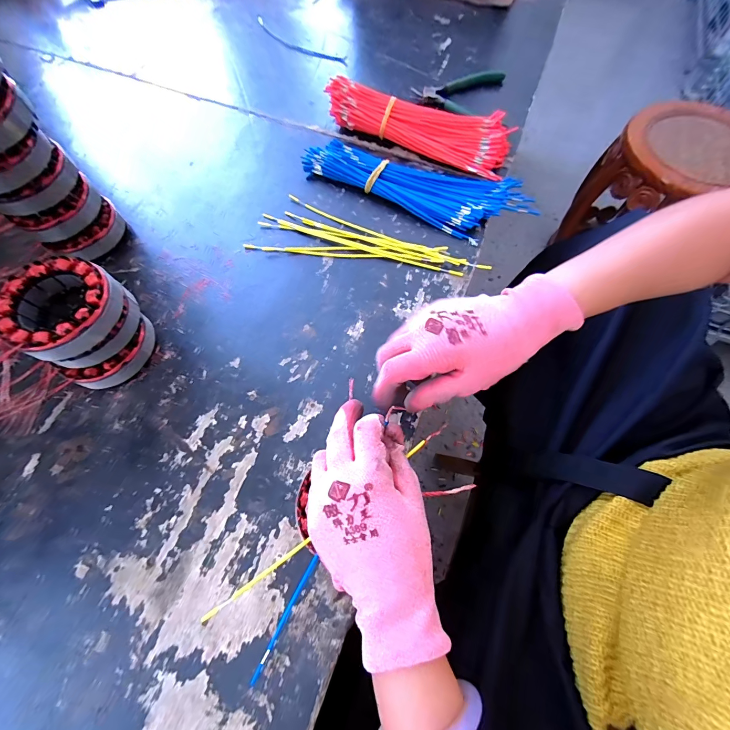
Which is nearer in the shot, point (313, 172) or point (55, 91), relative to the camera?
point (313, 172)

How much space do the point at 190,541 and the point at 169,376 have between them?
15.7 centimetres

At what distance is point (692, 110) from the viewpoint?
2.475ft

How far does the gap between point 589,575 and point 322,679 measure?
0.793ft

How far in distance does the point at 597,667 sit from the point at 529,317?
286 millimetres

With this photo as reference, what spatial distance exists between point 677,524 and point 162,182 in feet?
2.143

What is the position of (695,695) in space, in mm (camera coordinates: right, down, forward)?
(188, 188, 191)

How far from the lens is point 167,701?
0.784 feet

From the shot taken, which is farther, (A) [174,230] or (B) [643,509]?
(A) [174,230]

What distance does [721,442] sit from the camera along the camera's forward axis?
36.8 cm

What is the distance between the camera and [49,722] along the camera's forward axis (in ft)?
0.773

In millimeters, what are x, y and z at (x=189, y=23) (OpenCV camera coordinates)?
(-304, -589, 580)

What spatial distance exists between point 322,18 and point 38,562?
34.83 inches

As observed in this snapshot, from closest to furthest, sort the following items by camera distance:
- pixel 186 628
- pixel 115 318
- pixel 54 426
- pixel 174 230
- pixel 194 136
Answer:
pixel 186 628 → pixel 115 318 → pixel 54 426 → pixel 174 230 → pixel 194 136

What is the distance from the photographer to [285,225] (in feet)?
1.356

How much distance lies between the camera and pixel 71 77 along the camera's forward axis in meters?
0.515

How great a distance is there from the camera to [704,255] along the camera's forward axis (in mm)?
261

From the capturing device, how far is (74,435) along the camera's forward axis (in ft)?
1.048

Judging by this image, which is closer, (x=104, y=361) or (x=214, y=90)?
(x=104, y=361)

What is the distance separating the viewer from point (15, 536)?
0.928 feet

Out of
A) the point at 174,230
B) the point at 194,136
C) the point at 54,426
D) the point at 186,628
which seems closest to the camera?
the point at 186,628

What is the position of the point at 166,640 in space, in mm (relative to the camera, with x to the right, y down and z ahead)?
(-150, 209, 254)

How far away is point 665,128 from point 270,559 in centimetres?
112.3
